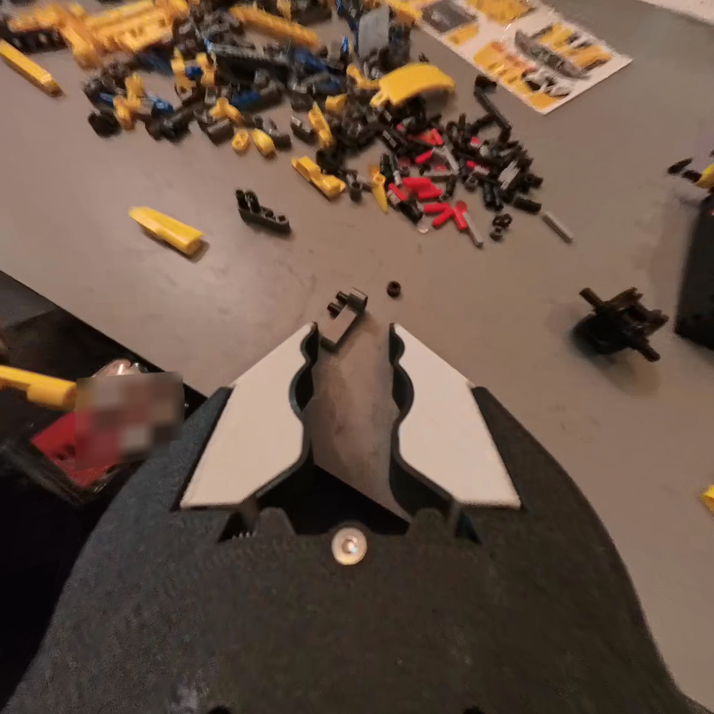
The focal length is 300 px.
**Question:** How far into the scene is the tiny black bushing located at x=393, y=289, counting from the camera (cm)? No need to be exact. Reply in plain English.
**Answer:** Estimated at 17 cm.

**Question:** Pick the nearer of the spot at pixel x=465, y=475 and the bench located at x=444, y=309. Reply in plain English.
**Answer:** The spot at pixel x=465, y=475, I think.

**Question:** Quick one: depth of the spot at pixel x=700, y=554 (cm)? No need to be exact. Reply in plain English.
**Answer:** Around 13 cm.

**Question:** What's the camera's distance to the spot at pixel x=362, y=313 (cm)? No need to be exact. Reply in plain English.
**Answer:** That's 16 cm.

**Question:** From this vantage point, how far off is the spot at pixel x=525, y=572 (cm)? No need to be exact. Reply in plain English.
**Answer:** I'd estimate 5 cm.

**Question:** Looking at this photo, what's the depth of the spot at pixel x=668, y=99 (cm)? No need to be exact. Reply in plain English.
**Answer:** Estimated at 25 cm.

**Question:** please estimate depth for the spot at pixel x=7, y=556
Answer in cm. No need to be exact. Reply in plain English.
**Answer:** Its depth is about 17 cm.

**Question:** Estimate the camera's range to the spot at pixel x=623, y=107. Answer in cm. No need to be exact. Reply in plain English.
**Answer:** It's roughly 24 cm from the lens.

